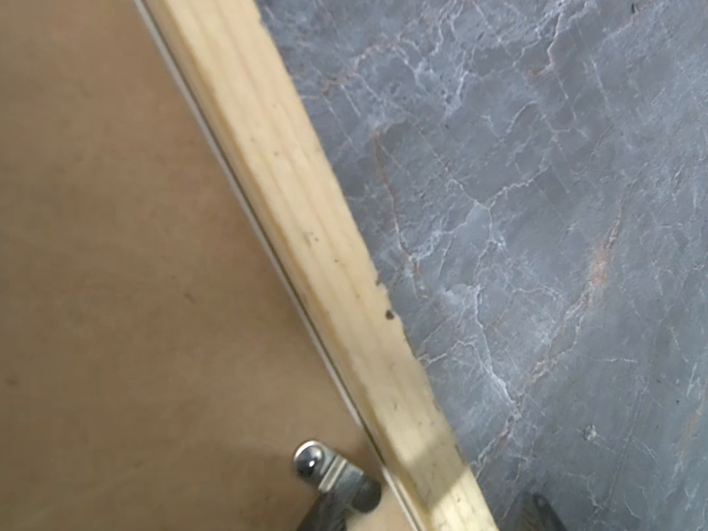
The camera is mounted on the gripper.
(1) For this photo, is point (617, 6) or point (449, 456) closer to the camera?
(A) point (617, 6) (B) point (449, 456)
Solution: (B)
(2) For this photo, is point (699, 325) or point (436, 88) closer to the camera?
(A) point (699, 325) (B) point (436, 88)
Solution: (B)
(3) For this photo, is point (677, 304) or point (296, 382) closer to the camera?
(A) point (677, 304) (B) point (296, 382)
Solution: (B)
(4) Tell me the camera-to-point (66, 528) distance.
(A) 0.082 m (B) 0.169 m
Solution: (A)
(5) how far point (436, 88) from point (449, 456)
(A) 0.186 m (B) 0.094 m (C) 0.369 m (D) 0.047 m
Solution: (B)
